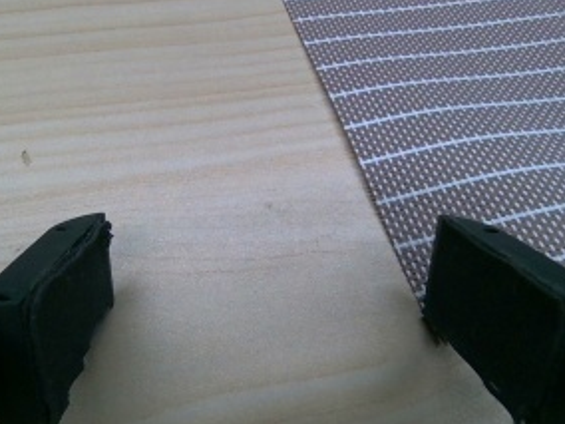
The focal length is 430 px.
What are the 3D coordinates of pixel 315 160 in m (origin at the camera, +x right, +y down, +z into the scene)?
(0.009, -0.015, 0.126)

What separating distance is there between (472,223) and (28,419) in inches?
3.30

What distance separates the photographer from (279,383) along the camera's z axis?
94 millimetres

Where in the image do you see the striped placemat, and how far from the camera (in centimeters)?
(510, 92), 14.6 centimeters

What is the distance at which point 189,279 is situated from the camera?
0.104 m

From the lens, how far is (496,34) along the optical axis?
160 mm

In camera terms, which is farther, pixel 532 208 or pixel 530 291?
pixel 532 208

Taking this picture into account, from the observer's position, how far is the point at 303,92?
0.455 ft

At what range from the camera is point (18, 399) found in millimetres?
59

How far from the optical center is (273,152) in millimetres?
126

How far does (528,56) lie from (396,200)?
7.8 cm

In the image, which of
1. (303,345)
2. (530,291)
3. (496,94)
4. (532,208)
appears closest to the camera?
(530,291)

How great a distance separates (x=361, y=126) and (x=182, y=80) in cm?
5.8

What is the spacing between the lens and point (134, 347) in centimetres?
9.4

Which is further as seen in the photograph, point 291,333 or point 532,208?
point 532,208

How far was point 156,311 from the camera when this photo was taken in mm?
99

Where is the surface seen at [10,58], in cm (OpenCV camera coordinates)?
(-9.1, -5.1, 13.5)

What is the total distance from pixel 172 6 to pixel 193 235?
0.094m
